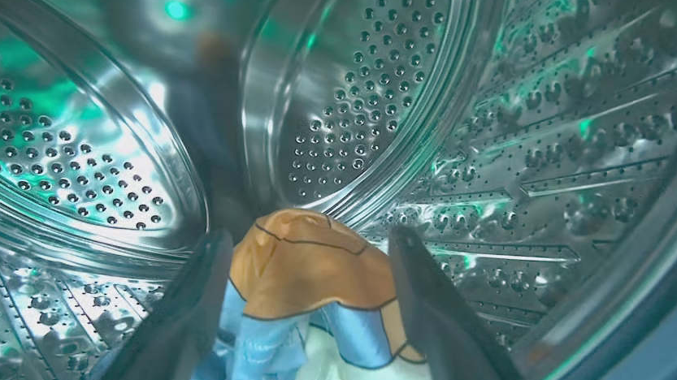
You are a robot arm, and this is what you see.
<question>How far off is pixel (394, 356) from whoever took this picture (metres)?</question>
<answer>0.148 metres, roughly.</answer>
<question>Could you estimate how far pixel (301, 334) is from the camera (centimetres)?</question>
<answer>Looks like 15.9 centimetres.</answer>
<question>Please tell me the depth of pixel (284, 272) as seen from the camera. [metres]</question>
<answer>About 0.161 metres.</answer>
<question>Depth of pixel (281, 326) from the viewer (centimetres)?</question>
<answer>About 15.1 centimetres.</answer>
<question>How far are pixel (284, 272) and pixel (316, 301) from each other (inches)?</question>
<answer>Somewhere around 0.8 inches.</answer>
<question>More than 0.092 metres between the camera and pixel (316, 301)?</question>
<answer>yep</answer>
